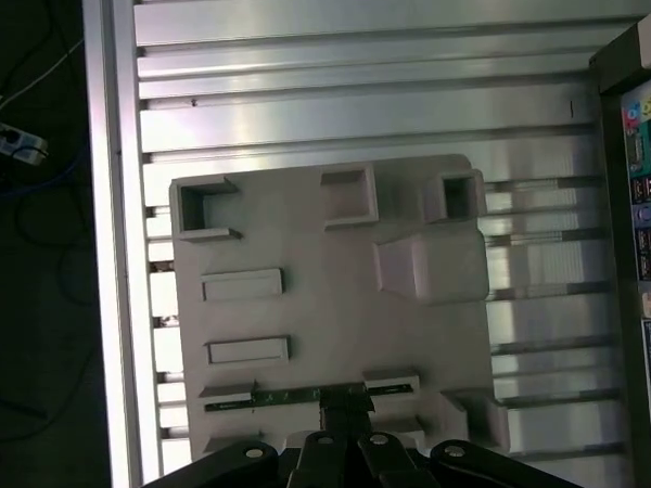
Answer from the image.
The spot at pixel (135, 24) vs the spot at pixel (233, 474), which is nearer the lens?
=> The spot at pixel (233, 474).
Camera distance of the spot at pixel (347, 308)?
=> 303 millimetres.
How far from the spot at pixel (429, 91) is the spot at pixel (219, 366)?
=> 247 millimetres.
